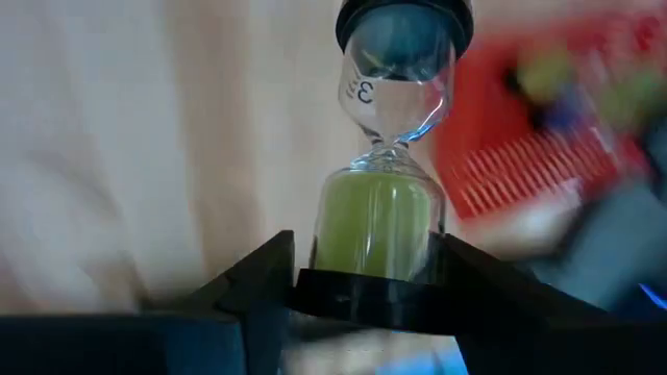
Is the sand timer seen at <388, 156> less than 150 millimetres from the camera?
Yes.
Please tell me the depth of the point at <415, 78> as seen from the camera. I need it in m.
0.098 metres.
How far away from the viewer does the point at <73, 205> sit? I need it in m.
0.194 metres.
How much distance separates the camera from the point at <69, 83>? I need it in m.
0.162 metres.
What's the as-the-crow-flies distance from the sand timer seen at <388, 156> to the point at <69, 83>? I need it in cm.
16.1 centimetres.
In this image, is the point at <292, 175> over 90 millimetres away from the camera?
Yes.
